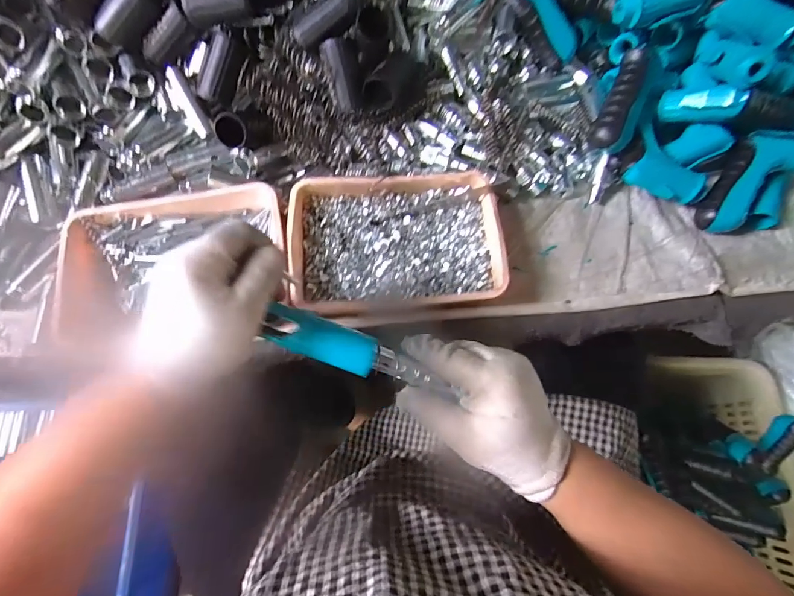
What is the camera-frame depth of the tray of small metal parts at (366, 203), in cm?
40.2
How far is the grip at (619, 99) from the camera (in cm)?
42.0
